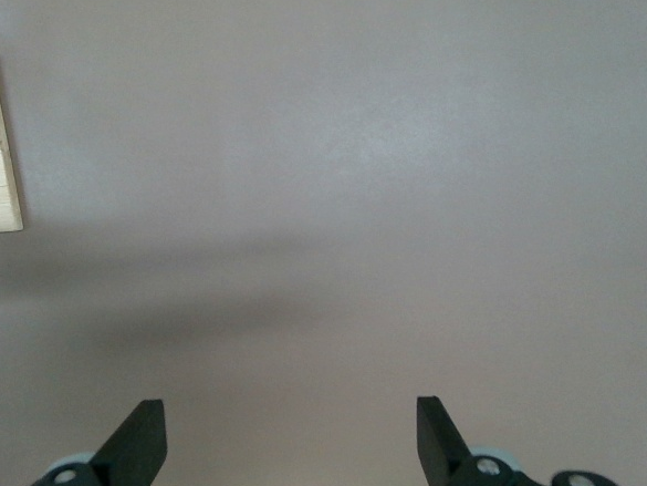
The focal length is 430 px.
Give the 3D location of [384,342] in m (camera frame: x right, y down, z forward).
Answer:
(0.091, 0.150, 0.642)

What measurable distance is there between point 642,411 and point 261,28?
2.644ft

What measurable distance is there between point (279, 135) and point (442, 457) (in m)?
0.532

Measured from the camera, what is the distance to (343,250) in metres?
0.621

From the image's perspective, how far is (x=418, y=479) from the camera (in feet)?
2.215

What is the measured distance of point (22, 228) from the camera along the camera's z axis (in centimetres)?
60.8

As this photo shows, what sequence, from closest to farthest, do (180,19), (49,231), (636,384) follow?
(180,19)
(49,231)
(636,384)

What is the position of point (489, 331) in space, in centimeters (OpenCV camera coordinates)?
(24.9, 13.3, 64.1)

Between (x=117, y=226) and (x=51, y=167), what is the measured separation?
0.122m

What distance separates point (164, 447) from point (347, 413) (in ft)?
1.794

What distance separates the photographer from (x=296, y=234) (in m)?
0.617

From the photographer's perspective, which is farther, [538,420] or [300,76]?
[538,420]

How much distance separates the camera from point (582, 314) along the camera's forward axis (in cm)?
63.9

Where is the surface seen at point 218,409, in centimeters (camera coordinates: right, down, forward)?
(-16.2, 25.6, 65.4)

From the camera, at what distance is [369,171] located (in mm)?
605

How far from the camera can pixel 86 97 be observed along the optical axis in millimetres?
586

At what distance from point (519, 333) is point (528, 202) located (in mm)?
198

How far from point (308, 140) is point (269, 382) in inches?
14.34

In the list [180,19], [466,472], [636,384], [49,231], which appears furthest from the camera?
[636,384]

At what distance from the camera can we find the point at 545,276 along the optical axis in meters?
0.630

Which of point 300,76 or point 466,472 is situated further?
point 300,76

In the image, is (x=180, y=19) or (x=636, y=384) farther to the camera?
(x=636, y=384)

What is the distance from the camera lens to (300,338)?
0.639 m
